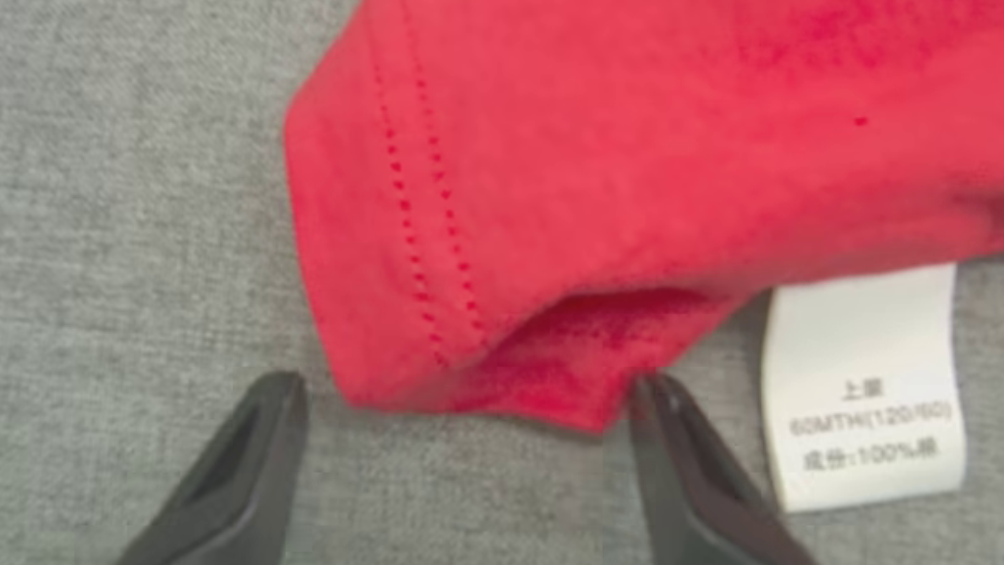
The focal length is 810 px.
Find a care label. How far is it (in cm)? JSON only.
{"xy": [862, 389], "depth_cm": 10.6}
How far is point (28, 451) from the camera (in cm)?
10.3
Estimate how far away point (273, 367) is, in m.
0.11
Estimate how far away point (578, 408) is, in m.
0.10
